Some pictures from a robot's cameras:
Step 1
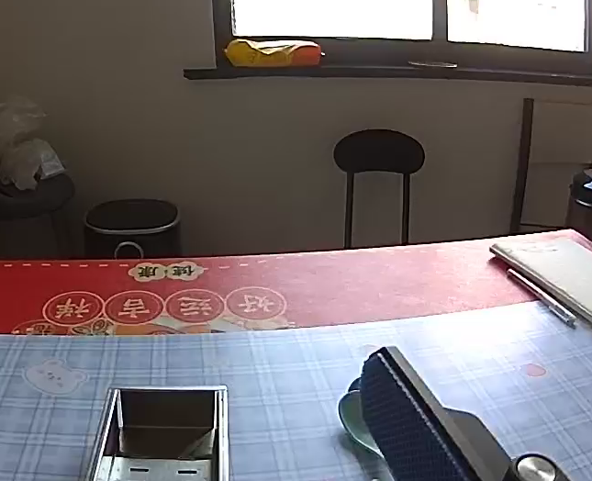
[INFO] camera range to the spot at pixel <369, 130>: 147 cm.
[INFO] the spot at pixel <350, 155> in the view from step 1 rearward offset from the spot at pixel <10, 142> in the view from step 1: 35 cm.
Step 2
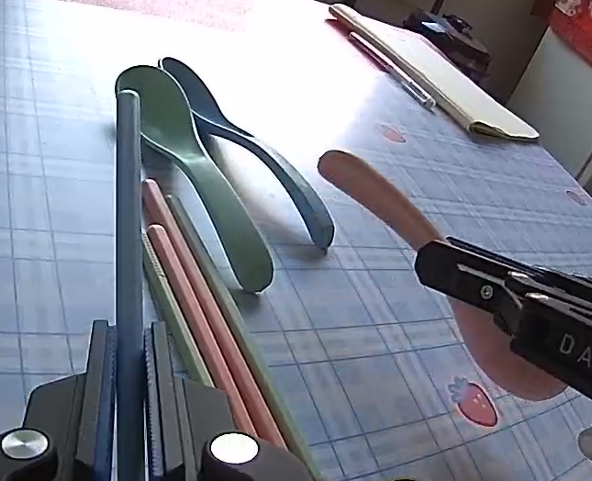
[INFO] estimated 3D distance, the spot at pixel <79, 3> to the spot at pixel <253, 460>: 41 cm.
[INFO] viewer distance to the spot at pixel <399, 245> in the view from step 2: 31 cm.
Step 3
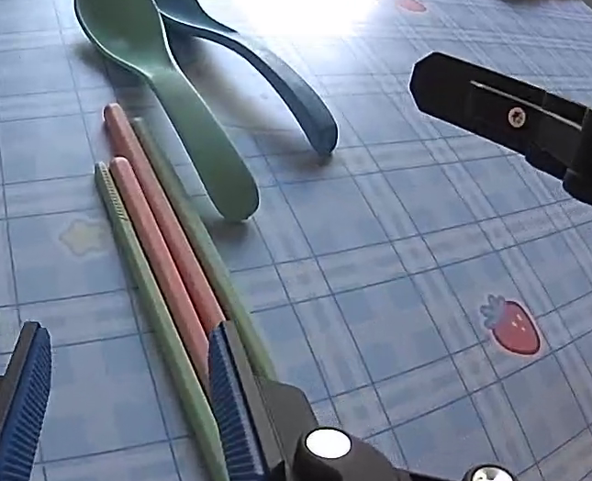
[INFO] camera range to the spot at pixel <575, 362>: 21 cm.
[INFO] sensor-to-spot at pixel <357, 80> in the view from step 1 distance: 147 cm.
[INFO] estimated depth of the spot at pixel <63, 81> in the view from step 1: 128 cm.
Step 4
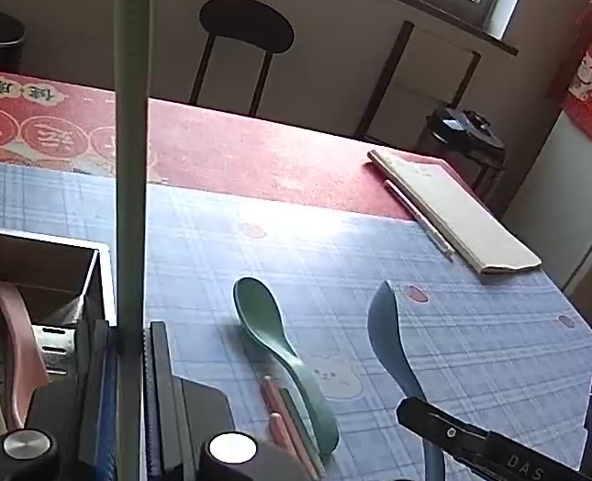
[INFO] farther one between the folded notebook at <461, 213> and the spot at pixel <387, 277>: The folded notebook at <461, 213>.
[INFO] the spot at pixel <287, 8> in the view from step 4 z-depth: 142 cm.
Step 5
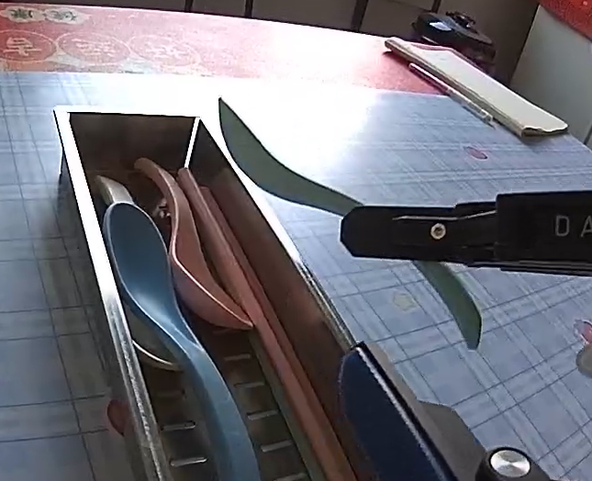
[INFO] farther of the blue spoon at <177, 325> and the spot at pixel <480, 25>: The spot at pixel <480, 25>.
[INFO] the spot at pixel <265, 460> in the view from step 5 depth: 21 cm.
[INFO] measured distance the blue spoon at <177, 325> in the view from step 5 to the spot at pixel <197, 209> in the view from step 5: 9 cm.
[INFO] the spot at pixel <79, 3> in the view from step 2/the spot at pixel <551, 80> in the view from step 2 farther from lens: The spot at pixel <551, 80> in the view from step 2.
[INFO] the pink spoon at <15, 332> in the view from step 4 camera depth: 29 cm.
